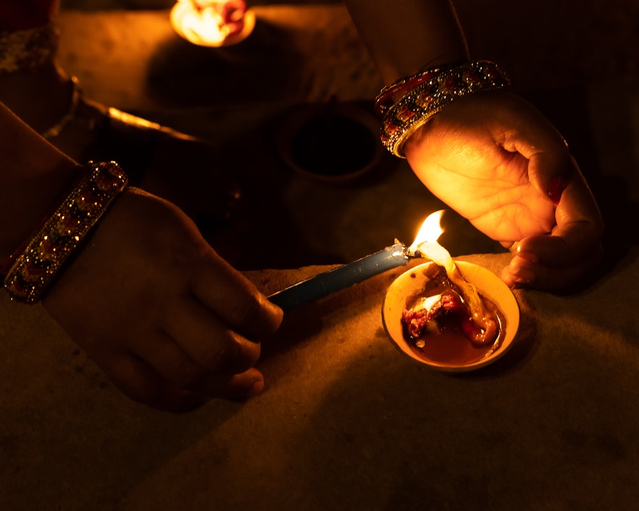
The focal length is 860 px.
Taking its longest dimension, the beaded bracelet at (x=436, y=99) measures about 6.5 cm.
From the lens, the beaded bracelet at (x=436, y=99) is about 41.6 cm away.
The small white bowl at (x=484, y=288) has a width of 6.0 cm.
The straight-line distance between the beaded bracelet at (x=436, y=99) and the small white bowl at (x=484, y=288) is 9.6 cm.
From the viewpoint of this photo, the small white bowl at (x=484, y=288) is 38.7 cm away.
